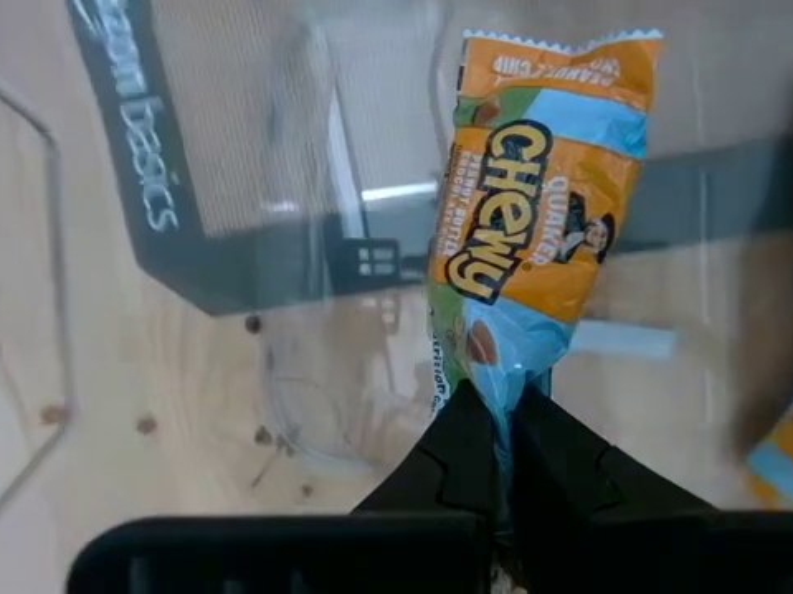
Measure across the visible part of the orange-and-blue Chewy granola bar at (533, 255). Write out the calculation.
True size ≈ 3.1 cm
Endpoints: (433, 241), (600, 266)
Size in the image = √((600 - 433)² + (266 - 241)²) = 169 px
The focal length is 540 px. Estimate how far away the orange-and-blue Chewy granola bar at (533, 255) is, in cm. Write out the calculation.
Distance = focal length · true size / size in the image = 540 · 3.1 / 169 = 9.9 cm
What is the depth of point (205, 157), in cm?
16.2
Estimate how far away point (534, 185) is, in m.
0.096
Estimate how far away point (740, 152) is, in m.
0.151
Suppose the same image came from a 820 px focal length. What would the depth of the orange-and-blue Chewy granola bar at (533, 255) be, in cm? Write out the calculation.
Distance = focal length · true size / size in the image = 820 · 3.1 / 169 = 15.0 cm
